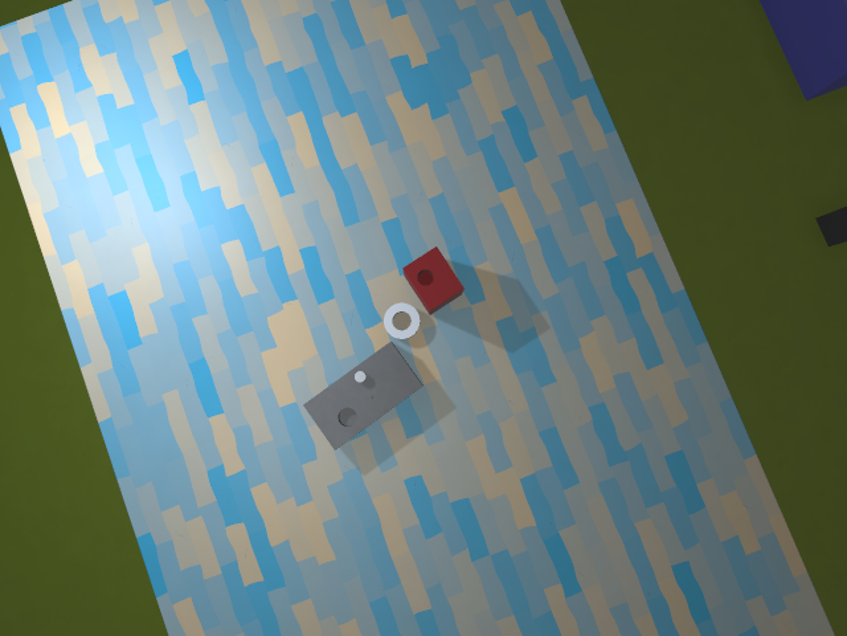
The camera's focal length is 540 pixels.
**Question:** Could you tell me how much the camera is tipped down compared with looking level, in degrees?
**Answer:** 85

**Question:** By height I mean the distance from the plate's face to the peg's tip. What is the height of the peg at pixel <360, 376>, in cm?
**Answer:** 1.1

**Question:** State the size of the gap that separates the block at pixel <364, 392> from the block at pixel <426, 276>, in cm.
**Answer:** 7.9

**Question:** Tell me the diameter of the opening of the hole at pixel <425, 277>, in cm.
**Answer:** 2.6

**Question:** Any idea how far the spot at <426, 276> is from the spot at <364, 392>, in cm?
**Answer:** 21.5

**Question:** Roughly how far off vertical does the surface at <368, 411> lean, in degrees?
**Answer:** 90

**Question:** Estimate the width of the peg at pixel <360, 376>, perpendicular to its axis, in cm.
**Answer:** 1.8

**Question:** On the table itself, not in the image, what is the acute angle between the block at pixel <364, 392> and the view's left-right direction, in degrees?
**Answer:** 36

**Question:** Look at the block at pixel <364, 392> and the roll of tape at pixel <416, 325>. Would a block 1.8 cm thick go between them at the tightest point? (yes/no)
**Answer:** No

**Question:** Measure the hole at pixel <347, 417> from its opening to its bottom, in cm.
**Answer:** 1.1

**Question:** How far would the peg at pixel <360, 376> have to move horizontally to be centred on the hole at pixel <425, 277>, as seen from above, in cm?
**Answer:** 18.8

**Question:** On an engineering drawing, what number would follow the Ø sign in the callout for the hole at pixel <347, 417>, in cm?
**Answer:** 3.1

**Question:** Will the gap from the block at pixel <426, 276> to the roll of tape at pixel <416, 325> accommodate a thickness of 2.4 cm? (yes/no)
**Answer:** No

